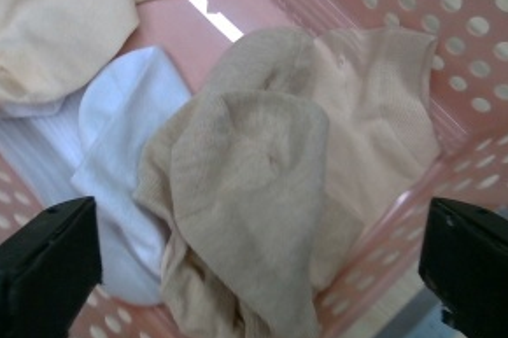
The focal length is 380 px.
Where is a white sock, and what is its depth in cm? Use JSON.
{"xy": [135, 95], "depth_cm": 18.4}
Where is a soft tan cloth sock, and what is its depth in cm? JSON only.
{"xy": [30, 37], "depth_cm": 19.2}
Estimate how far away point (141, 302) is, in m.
0.19
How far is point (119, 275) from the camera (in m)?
0.19
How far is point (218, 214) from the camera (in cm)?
15.5
